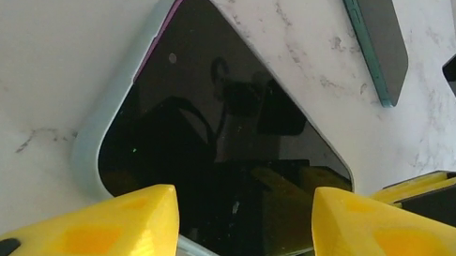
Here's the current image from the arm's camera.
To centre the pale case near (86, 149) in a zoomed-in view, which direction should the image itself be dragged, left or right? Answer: Right.
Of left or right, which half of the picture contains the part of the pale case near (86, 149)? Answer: Left.
